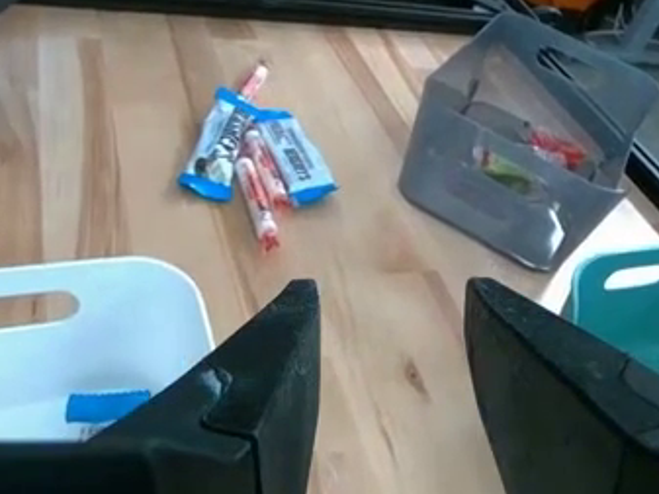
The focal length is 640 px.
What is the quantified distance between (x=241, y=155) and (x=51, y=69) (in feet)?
0.50

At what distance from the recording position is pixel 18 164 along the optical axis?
0.37 metres

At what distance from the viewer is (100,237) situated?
0.35 meters

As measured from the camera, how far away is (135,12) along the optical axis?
514 mm

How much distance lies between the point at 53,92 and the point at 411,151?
9.40 inches

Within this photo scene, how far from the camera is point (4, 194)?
350mm

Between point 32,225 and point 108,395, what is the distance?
0.12 m

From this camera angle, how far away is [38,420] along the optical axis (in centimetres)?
26.4

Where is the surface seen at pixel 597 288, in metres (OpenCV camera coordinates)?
(0.137, 0.021, 0.323)

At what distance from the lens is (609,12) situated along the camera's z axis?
113.04 inches

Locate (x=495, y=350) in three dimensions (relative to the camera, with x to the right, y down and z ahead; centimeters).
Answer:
(2.4, 1.5, 9.3)

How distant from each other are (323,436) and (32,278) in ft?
0.48

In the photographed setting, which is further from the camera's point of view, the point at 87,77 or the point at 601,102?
the point at 601,102

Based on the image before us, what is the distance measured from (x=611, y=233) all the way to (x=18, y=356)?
1.291 ft

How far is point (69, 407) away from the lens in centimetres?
26.0

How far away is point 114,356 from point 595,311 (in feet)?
0.79

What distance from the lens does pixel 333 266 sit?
37.3 centimetres

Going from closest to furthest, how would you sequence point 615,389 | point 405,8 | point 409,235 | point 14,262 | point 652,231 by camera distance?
1. point 615,389
2. point 14,262
3. point 409,235
4. point 652,231
5. point 405,8

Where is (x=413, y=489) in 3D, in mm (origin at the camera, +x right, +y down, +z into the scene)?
(38, 108, 292)

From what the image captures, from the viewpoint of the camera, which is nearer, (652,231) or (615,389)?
(615,389)

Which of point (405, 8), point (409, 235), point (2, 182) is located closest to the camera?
point (2, 182)

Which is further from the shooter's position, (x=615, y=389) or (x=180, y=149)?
(x=180, y=149)

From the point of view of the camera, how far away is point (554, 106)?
20.55 inches
